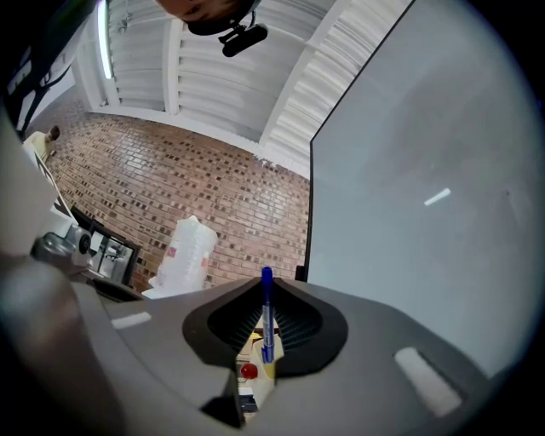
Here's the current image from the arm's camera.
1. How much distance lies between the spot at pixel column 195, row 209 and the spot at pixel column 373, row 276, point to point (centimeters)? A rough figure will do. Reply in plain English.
Between the spot at pixel column 195, row 209 and the spot at pixel column 373, row 276, the distance is 122 cm.
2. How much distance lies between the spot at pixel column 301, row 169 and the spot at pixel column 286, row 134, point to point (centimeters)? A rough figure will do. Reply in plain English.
Between the spot at pixel column 301, row 169 and the spot at pixel column 286, row 134, the distance is 56 cm.
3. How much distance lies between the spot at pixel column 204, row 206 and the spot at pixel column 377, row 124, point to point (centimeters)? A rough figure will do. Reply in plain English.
Between the spot at pixel column 204, row 206 and the spot at pixel column 377, row 124, the distance is 122 cm.
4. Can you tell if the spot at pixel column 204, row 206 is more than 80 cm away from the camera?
yep
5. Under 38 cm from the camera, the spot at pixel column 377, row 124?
yep
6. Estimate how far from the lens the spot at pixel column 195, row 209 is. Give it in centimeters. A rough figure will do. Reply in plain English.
Measured from the camera, the spot at pixel column 195, row 209 is 104 cm away.
